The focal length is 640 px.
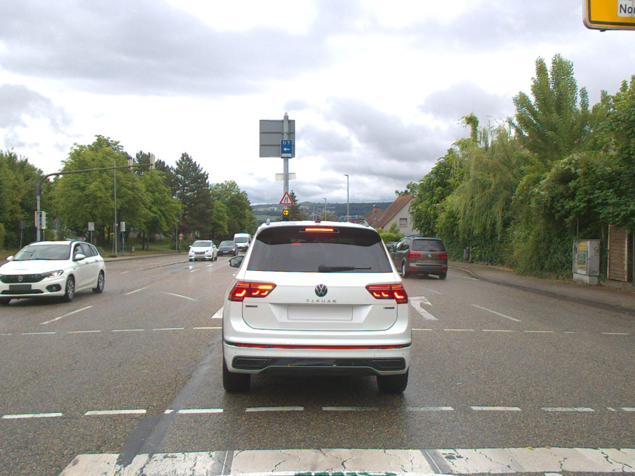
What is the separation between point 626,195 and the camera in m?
19.1

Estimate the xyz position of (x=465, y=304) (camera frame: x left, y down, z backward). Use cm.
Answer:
(-355, 153, -1538)

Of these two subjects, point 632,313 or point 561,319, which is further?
point 632,313

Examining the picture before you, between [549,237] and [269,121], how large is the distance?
17473mm

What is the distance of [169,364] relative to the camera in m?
7.73

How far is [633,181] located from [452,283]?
6595mm

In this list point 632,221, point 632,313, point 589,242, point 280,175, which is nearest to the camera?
point 632,313

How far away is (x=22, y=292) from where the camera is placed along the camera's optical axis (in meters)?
15.6

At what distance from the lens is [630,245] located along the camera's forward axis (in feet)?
63.6

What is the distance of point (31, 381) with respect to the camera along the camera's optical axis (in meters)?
6.89

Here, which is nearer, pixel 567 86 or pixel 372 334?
pixel 372 334

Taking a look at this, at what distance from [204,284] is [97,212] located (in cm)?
3958

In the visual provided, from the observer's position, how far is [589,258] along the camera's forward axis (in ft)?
68.1

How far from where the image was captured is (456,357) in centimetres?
837

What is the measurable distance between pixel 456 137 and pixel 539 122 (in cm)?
1664

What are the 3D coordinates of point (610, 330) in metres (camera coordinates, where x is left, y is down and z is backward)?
(-5.19, 1.56, -11.40)

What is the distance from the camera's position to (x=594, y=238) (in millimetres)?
20656

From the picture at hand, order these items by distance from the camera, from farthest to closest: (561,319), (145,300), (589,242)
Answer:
(589,242)
(145,300)
(561,319)

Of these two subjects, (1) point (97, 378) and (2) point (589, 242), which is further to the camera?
(2) point (589, 242)

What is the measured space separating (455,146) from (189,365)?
3567 centimetres

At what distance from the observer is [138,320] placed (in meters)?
11.9

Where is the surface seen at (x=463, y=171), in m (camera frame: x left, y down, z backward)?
(-9.34, -4.02, -40.94)

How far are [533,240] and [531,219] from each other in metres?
0.82
